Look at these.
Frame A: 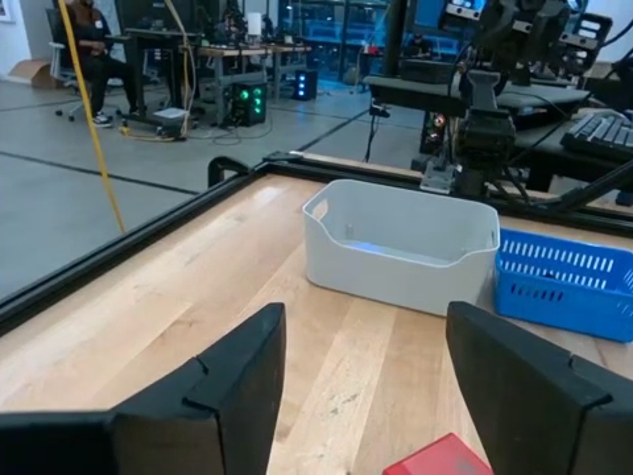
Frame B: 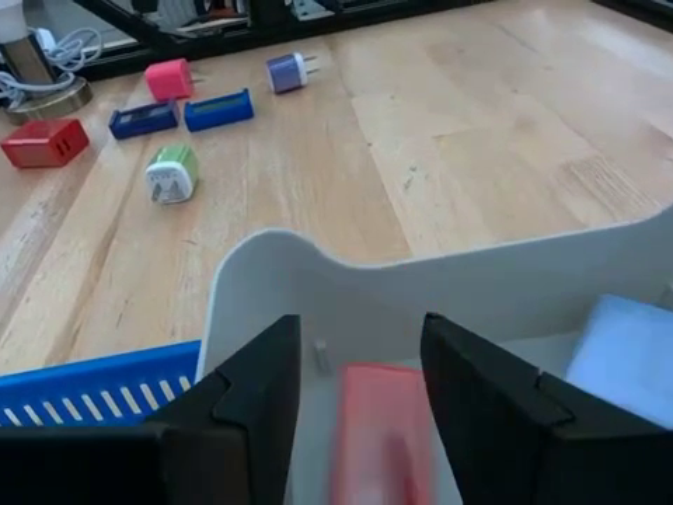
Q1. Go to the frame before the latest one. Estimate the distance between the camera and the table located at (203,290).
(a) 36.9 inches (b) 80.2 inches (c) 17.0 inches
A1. (c)

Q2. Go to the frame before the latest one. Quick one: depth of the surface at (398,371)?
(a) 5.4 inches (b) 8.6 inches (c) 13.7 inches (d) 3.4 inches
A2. (c)

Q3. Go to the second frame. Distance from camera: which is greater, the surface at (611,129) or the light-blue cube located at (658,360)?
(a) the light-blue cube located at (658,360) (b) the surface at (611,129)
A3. (b)

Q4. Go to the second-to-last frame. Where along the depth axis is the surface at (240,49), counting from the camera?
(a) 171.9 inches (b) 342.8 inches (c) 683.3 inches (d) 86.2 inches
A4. (a)

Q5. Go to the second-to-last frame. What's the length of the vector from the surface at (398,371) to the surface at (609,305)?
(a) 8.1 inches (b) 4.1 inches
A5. (a)

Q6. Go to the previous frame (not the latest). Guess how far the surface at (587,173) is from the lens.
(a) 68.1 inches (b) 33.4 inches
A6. (b)

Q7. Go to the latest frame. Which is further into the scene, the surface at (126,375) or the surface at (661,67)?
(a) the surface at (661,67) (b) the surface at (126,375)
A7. (a)

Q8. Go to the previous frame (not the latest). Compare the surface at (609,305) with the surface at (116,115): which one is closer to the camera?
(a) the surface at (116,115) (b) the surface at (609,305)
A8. (b)

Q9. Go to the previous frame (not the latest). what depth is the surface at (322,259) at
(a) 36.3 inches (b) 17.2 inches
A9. (b)

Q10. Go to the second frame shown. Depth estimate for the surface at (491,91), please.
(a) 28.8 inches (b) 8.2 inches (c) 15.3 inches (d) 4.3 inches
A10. (c)

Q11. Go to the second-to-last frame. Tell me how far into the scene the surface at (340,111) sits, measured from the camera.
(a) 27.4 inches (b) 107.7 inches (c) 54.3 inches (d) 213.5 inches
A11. (d)

